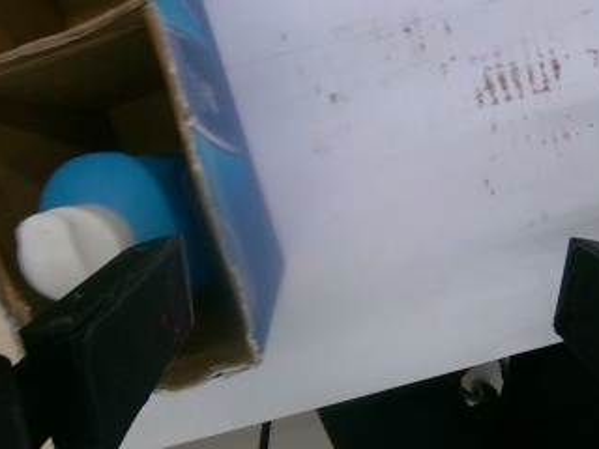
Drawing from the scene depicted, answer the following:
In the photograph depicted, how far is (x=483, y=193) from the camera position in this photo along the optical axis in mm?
330

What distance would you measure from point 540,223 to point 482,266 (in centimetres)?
6.2

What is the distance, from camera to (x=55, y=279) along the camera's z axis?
0.426ft

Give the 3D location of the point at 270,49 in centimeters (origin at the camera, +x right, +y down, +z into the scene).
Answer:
(-2.1, -13.3, 31.1)

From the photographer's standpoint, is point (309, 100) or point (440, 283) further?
point (440, 283)

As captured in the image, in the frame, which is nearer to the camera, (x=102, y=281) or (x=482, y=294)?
(x=102, y=281)

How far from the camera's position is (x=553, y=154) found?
324 mm

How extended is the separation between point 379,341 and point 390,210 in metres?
0.12

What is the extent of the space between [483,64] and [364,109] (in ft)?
0.33

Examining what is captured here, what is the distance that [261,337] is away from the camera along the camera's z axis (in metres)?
0.19

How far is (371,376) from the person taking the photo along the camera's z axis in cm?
36.1

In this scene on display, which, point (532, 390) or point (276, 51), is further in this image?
point (532, 390)

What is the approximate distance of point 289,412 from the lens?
366mm

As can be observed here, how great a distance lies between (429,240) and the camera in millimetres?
337

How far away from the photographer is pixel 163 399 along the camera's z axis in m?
0.36

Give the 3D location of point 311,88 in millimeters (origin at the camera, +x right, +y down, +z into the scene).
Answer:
(10, -105, 316)

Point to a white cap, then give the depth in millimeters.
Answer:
(62, 249), 134 millimeters

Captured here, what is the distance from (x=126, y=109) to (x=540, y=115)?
0.33 m

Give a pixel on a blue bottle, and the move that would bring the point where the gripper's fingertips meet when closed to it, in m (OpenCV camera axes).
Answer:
(111, 191), offset (-0.089, -0.020, 0.045)
